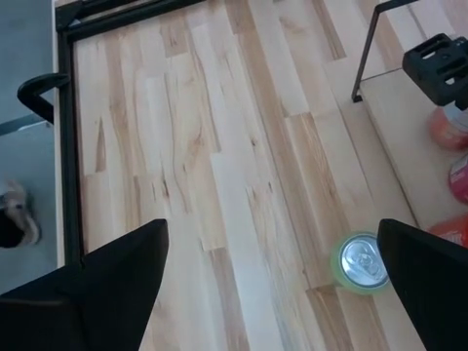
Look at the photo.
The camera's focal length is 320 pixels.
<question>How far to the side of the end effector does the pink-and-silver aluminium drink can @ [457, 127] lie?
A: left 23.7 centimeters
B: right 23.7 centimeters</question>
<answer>B</answer>
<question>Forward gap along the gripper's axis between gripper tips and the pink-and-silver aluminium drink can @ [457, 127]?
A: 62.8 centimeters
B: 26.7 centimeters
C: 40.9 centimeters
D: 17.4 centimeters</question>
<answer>B</answer>
